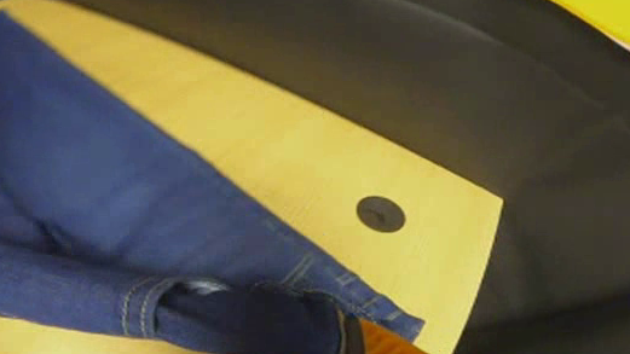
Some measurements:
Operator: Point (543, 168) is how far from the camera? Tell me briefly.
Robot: Approximately 34 cm.
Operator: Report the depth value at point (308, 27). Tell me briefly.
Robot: Roughly 35 cm.
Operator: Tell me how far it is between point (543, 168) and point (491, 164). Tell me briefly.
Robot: That's roughly 6 cm.
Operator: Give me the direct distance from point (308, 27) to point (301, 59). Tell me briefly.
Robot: 5 cm or so.
